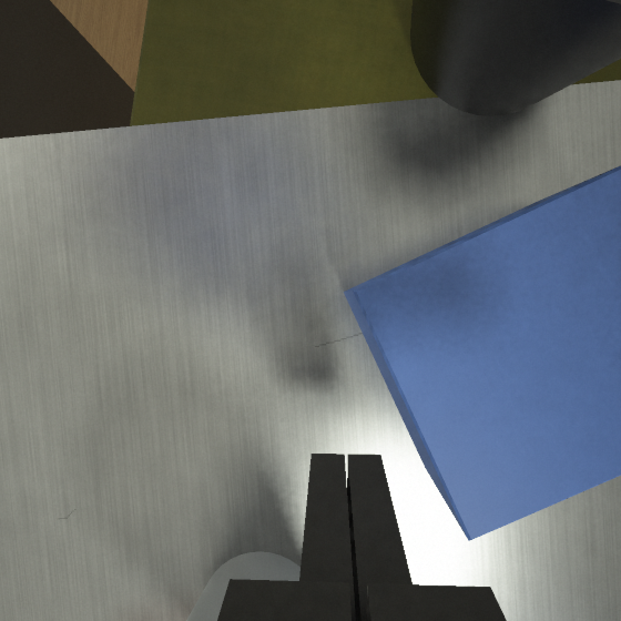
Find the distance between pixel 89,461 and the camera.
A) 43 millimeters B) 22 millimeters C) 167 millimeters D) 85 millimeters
C
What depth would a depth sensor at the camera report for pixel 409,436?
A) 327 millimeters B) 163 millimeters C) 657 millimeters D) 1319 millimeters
B
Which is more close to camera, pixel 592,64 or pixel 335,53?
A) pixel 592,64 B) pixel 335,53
A
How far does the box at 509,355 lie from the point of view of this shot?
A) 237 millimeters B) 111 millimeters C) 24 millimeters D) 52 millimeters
B
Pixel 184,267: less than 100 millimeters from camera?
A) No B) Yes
A
